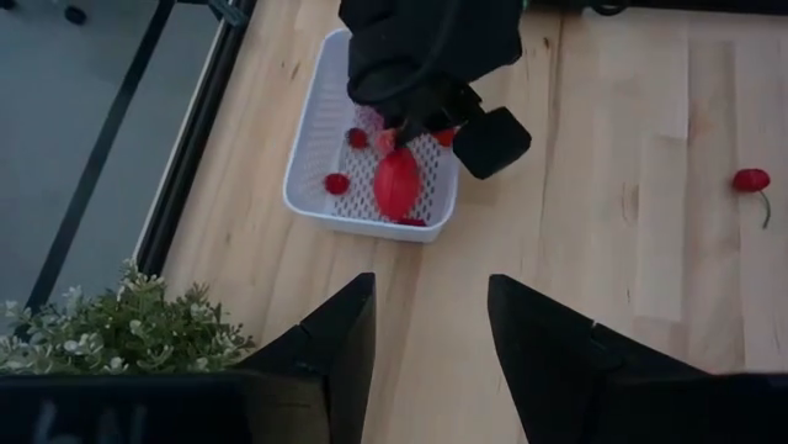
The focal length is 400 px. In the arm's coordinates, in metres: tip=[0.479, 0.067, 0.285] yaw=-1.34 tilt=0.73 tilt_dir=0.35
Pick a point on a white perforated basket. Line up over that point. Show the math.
White perforated basket: pixel (308, 160)
Spot straight below the gripper: (441, 357)
Gap right in the picture: about -0.125 m
Gap up in the picture: about 0.185 m
Picture right, in the arm's axes = (cos(yaw), sin(yaw)) = (cos(-1.34), sin(-1.34)) = (0.229, -0.973)
Picture up, in the arm's axes = (-sin(yaw), cos(yaw)) = (0.973, 0.229)
Move = gap right * picture right + gap up * picture up = -0.125 * (0.229, -0.973) + 0.185 * (0.973, 0.229) = (0.151, 0.164) m
Target = tip + move = (0.479, 0.067) + (0.151, 0.164) = (0.630, 0.231) m
Length of the move = sqrt(0.151^2 + 0.164^2) = 0.223 m
Lined up before the move (within 0.02 m)? 0.223 >= 0.02, so no
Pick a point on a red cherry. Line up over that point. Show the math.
Red cherry: pixel (751, 181)
Spot straight below the gripper: (441, 357)
Gap right in the picture: about 0.300 m
Gap up in the picture: about 0.153 m
Picture right, in the arm's axes = (cos(yaw), sin(yaw)) = (cos(-1.34), sin(-1.34)) = (0.229, -0.973)
Picture up, in the arm's axes = (-sin(yaw), cos(yaw)) = (0.973, 0.229)
Move = gap right * picture right + gap up * picture up = 0.300 * (0.229, -0.973) + 0.153 * (0.973, 0.229) = (0.218, -0.257) m
Target = tip + move = (0.479, 0.067) + (0.218, -0.257) = (0.697, -0.190) m
Length of the move = sqrt(0.218^2 + (-0.257)^2) = 0.337 m
Lined up before the move (within 0.02 m)? 0.337 >= 0.02, so no
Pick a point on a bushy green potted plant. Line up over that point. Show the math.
Bushy green potted plant: pixel (111, 333)
Spot straight below the gripper: (441, 357)
Gap right in the picture: about -0.189 m
Gap up in the picture: about 0.004 m
Picture right, in the arm's axes = (cos(yaw), sin(yaw)) = (cos(-1.34), sin(-1.34)) = (0.229, -0.973)
Picture up, in the arm's axes = (-sin(yaw), cos(yaw)) = (0.973, 0.229)
Move = gap right * picture right + gap up * picture up = -0.189 * (0.229, -0.973) + 0.004 * (0.973, 0.229) = (-0.039, 0.185) m
Target = tip + move = (0.479, 0.067) + (-0.039, 0.185) = (0.440, 0.252) m
Length of the move = sqrt((-0.039)^2 + 0.185^2) = 0.189 m
Lined up before the move (within 0.02 m)? 0.189 >= 0.02, so no
